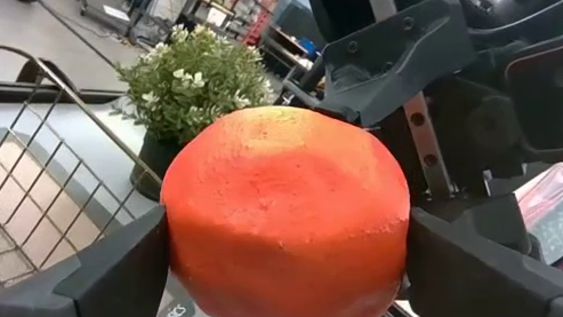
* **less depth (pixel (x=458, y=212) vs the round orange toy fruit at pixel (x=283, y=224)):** the round orange toy fruit at pixel (x=283, y=224)
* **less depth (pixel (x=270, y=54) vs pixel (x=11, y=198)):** pixel (x=11, y=198)
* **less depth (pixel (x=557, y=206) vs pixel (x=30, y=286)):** pixel (x=30, y=286)
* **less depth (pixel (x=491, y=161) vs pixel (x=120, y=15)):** pixel (x=491, y=161)
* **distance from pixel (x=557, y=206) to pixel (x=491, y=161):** 399 centimetres
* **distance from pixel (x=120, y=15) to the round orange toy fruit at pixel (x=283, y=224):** 430 centimetres
